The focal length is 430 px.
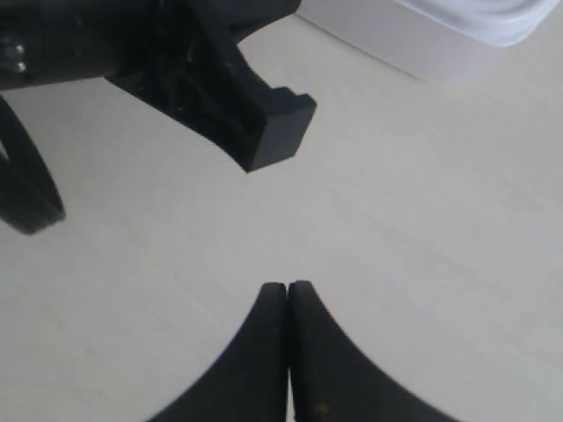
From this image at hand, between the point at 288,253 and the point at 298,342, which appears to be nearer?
the point at 298,342

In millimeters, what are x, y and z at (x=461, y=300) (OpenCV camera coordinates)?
(86, 51, 208)

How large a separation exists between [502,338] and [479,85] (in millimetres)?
129

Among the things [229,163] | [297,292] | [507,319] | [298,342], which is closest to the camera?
[298,342]

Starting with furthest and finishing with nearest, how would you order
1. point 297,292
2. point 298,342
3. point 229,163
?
point 229,163 > point 297,292 > point 298,342

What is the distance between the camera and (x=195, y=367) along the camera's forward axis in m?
0.211

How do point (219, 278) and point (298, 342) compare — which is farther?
point (219, 278)

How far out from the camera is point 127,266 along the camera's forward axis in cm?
22.6

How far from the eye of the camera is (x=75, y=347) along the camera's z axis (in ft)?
0.713

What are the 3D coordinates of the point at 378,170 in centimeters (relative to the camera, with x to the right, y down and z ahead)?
(5.2, -1.2, 22.8)

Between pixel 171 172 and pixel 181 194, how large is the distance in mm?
14

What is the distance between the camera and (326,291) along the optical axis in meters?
0.215

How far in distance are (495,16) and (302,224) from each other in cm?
12.6

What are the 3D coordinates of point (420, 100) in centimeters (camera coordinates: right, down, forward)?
(7.6, -5.0, 23.6)

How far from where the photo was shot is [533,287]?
0.207 metres

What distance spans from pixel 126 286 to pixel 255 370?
0.546ft

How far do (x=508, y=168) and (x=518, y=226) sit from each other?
0.099ft

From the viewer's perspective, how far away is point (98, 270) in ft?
0.743

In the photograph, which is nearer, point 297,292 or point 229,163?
point 297,292

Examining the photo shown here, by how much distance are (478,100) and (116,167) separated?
19.9 cm

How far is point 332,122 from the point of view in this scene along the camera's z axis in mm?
237

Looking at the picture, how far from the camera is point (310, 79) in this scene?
24.5cm

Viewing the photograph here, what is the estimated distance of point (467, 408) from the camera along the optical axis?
197mm
